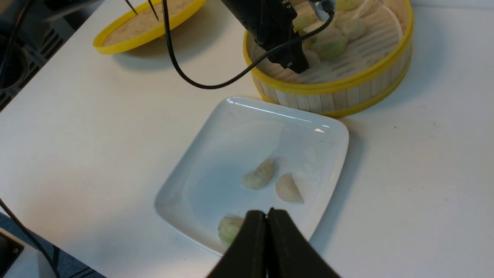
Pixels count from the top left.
The distance from the pale dumpling at column 256, row 180 to the steamer basket at column 337, row 99 is 16.2 cm.
A grasp on the pale dumpling at column 256, row 180 requires a jaw opening of about 2.8 cm.
From the look of it, the plate at column 252, row 130 is 55.5 cm from the camera.
Physically, the pale dumpling at column 256, row 180 is about 4.9 cm in length.
Out of the pale dumpling at column 256, row 180 and the shallow yellow-rimmed lid at column 119, row 47, closest to the camera is the pale dumpling.
